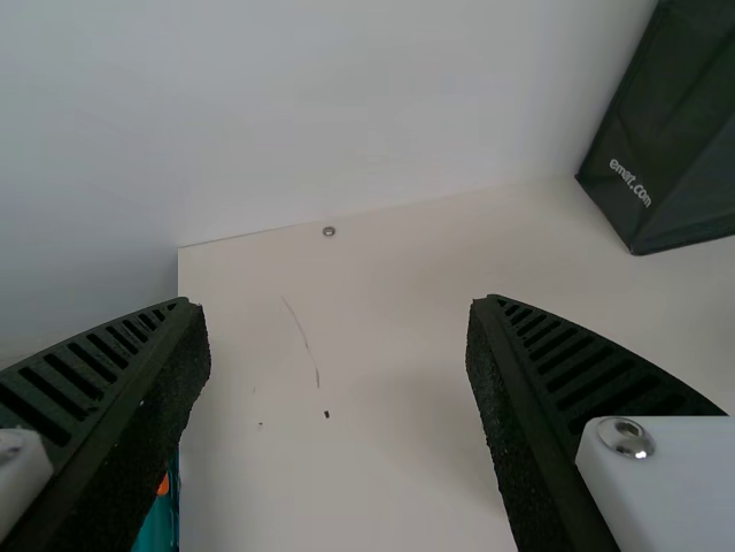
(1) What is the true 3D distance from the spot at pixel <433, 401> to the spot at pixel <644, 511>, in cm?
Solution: 35 cm
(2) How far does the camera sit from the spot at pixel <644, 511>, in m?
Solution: 0.06 m
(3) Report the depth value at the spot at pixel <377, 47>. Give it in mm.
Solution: 371 mm
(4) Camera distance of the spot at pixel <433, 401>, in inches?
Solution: 16 in
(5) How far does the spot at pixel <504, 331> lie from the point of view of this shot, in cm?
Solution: 10 cm
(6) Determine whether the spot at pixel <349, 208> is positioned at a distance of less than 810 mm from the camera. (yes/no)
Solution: yes
